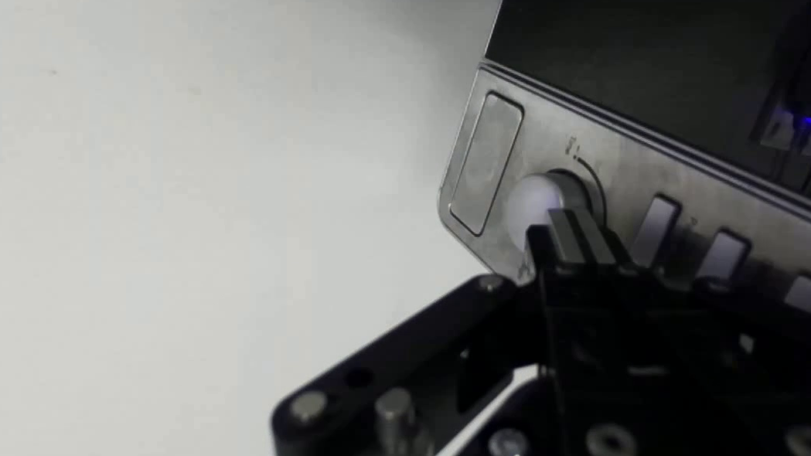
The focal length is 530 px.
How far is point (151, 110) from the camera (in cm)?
18.8
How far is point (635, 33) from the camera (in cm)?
17.6
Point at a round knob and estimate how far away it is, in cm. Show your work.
Location: (553, 190)
Edge pixels: (506, 224), (578, 179)
Size in pixels = sqrt((578 - 506)**2 + (224 - 179)**2) = 85 px
Physical size ~ 3.2 cm
Depth = focal length * physical size / size in pixels = 530 * 3.2 / 85 = 20.0 cm
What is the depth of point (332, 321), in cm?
26.9
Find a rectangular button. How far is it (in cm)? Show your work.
Location: (501, 114)
Edge pixels: (463, 224), (506, 100)
Size in pixels = sqrt((506 - 463)**2 + (224 - 100)**2) = 131 px
Physical size ~ 5.9 cm
Depth = focal length * physical size / size in pixels = 530 * 5.9 / 131 = 23.9 cm
